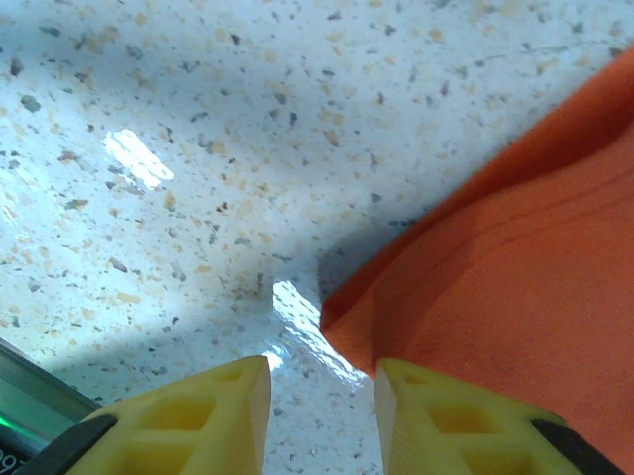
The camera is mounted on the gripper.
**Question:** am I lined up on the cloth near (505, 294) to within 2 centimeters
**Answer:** No.

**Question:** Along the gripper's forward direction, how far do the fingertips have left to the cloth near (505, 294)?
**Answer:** 2.3 centimeters.

